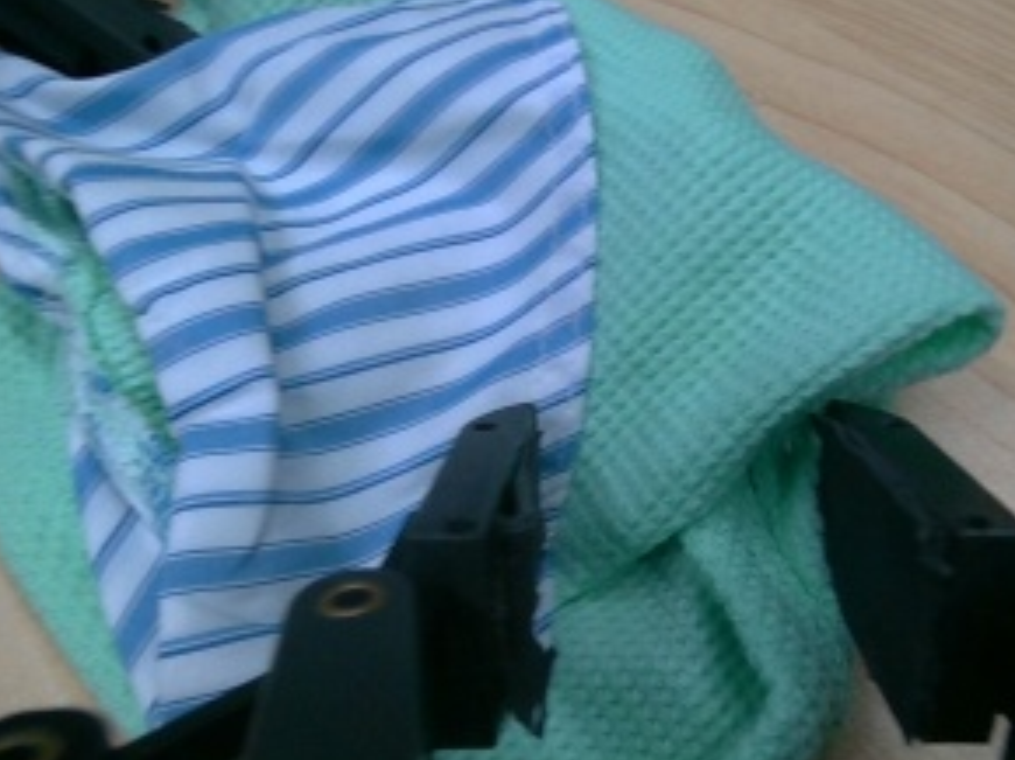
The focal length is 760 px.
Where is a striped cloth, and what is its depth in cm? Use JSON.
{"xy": [313, 183], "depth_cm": 12.1}
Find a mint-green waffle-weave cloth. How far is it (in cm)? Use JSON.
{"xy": [782, 302], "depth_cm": 8.9}
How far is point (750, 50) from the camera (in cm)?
15.6
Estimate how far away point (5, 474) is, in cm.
11.8
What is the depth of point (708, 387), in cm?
8.8
